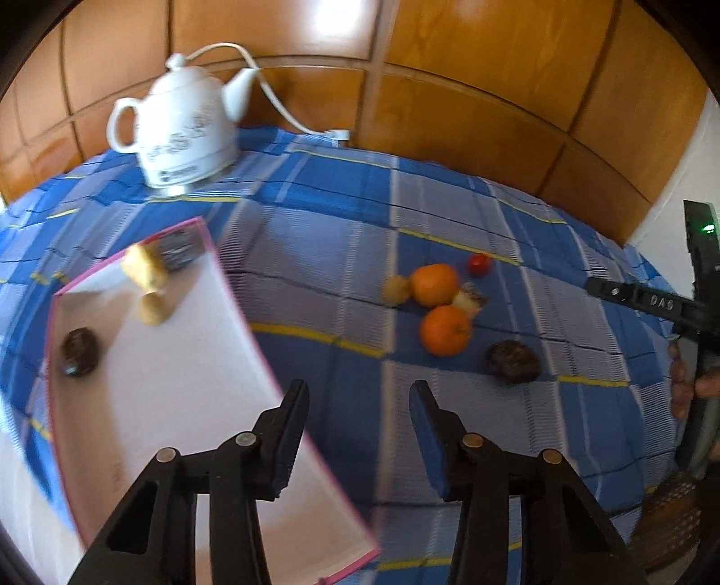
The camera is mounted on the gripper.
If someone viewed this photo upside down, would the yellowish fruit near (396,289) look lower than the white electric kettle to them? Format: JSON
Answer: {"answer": "no"}
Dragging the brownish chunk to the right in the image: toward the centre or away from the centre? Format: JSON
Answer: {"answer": "away from the centre"}
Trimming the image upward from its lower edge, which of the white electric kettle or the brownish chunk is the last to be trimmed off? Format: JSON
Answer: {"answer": "the white electric kettle"}
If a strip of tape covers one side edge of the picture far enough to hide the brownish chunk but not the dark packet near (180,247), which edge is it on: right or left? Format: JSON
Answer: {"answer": "right"}
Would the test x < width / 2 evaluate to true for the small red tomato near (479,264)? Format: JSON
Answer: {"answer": "no"}
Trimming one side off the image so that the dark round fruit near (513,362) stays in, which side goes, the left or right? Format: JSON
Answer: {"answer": "left"}
